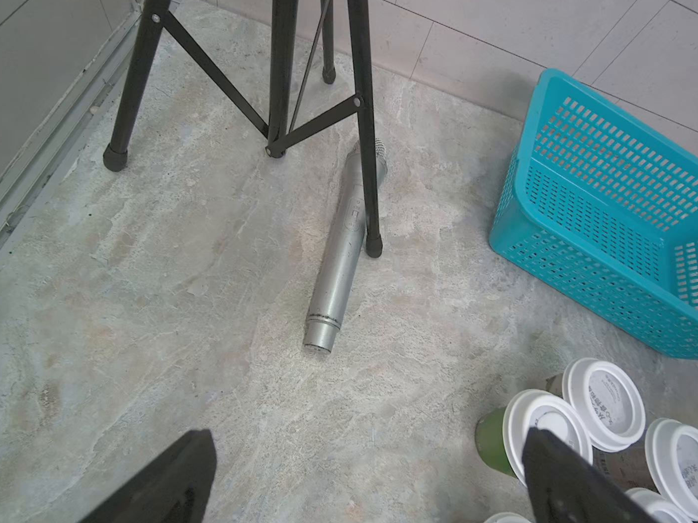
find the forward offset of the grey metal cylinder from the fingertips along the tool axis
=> 9.2 inches
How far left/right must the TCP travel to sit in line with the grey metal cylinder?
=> 1.0 inches to the left
